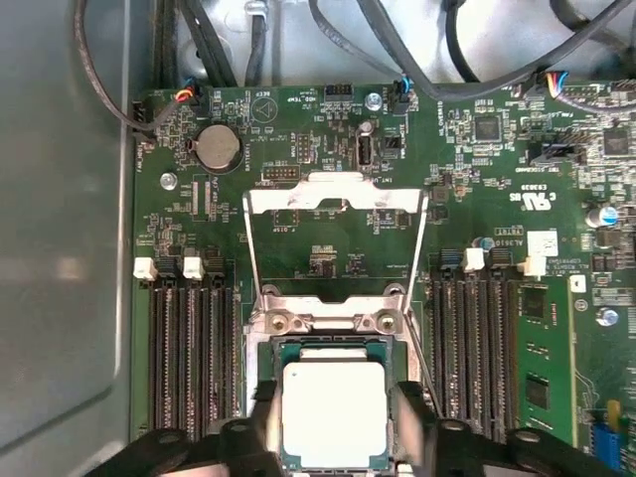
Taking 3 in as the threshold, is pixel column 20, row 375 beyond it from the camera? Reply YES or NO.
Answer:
YES.
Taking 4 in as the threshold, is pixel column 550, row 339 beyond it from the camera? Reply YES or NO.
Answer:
YES.
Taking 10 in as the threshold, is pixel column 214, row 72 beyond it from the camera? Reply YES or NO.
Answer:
NO.
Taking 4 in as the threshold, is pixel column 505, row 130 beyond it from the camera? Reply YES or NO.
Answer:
YES.
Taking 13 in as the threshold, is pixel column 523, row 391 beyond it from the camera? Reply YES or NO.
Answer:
NO.
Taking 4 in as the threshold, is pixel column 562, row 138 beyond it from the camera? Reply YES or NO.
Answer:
YES.
